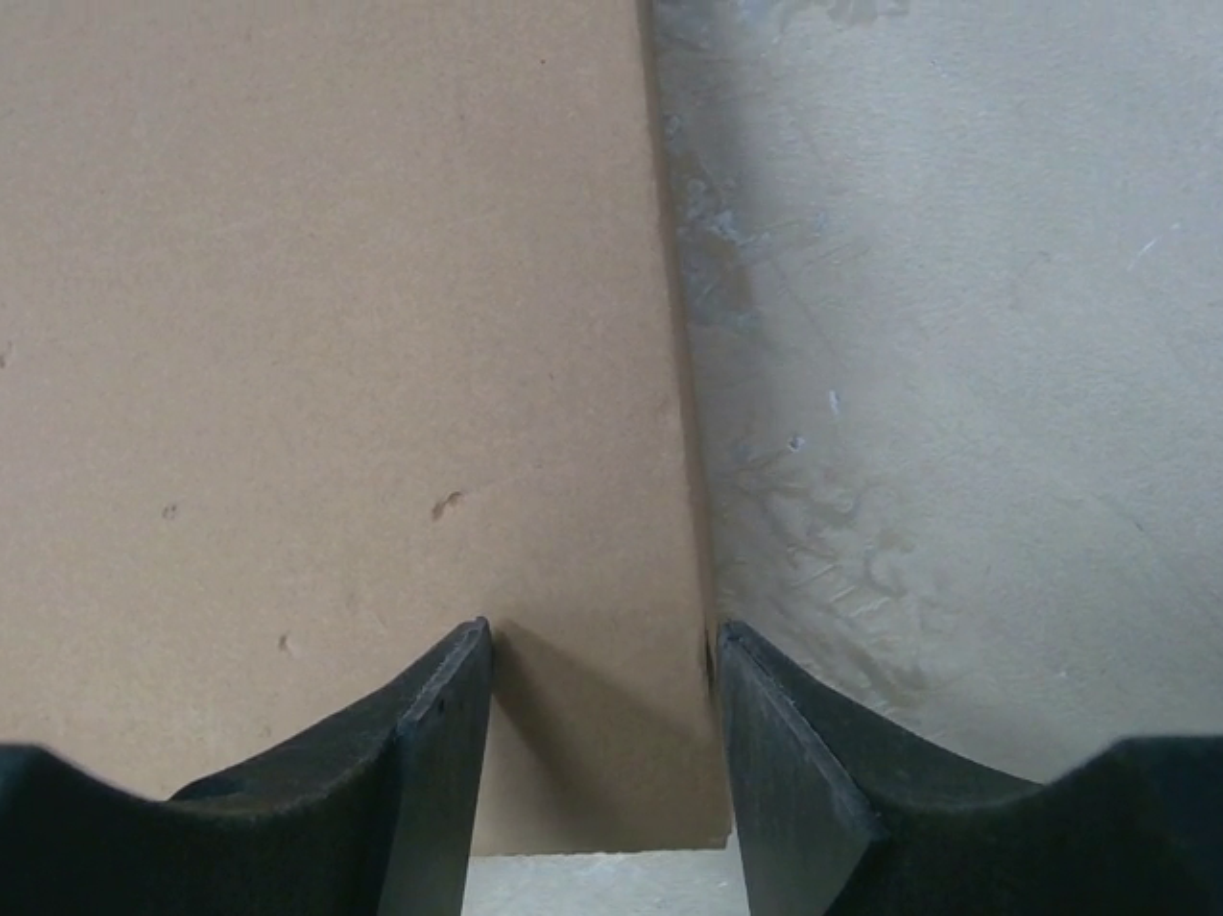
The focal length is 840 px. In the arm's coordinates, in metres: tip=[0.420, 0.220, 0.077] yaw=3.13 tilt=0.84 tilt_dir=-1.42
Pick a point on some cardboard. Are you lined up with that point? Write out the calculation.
Cardboard: at (262, 394)
Going straight down, the gripper lands at: (604, 619)
Gap right in the image ≈ -0.066 m
Gap up in the image ≈ 0.040 m
Image right, in the arm's axes = (cos(yaw), sin(yaw)) = (cos(3.13), sin(3.13)) = (-1.000, 0.012)
Image up, in the arm's axes = (-sin(yaw), cos(yaw)) = (-0.012, -1.000)
Move = gap right * image right + gap up * image up = -0.066 * (-1.000, 0.012) + 0.040 * (-0.012, -1.000) = (0.066, -0.041) m
New position = tip + move = (0.420, 0.220) + (0.066, -0.041) = (0.486, 0.179) m
Length of the move = sqrt(0.066^2 + (-0.041)^2) = 0.078 m
Lined up (within 0.02 m)? 0.078 >= 0.02, so no
